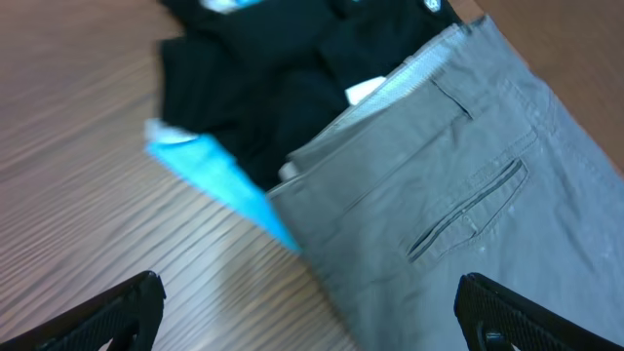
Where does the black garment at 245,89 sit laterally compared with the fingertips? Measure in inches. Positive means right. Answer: -2.0
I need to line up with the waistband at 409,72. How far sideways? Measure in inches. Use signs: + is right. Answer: +3.2
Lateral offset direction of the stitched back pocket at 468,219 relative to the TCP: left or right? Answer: right
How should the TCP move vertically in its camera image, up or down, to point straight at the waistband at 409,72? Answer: up
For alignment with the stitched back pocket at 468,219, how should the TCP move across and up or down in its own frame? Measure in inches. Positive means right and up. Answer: +4.9, -2.6
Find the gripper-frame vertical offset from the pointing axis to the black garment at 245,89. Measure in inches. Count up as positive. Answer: +1.1
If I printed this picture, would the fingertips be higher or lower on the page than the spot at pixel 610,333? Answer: higher
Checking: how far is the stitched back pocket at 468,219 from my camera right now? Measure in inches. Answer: 9.8
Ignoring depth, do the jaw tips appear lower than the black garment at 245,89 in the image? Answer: yes
